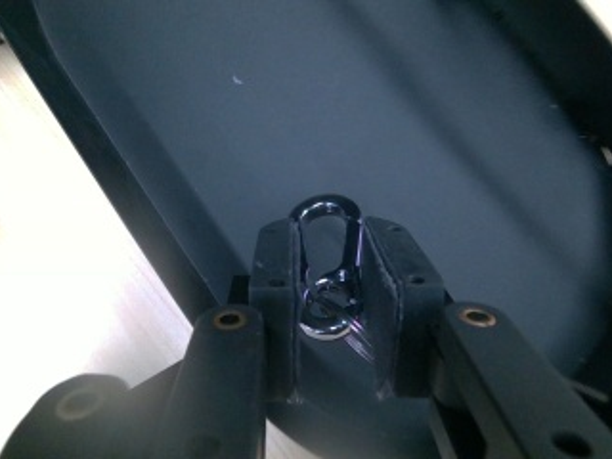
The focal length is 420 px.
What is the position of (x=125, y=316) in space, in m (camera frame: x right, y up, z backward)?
(-0.073, -0.035, -0.166)

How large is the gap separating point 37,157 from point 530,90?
200 mm

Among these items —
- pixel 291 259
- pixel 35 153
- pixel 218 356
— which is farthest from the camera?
pixel 35 153

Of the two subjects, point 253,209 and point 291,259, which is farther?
point 253,209

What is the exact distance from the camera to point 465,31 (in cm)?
15.6

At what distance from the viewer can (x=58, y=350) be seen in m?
0.167

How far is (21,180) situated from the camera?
17.4 cm

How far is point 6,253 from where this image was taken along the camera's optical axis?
17.2 centimetres

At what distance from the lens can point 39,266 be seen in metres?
0.170

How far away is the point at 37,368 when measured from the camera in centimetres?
16.7

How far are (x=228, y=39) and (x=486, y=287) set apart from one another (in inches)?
5.40

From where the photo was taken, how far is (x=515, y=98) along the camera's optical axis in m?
0.154

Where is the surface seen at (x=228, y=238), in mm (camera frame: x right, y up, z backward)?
(-30, -3, -161)

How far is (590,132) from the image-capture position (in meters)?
0.151

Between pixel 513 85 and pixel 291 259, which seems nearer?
pixel 291 259

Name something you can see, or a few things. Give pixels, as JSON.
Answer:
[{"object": "shiny metal clip", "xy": [327, 266]}]

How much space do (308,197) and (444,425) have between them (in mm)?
102

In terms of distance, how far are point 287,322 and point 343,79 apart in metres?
0.112
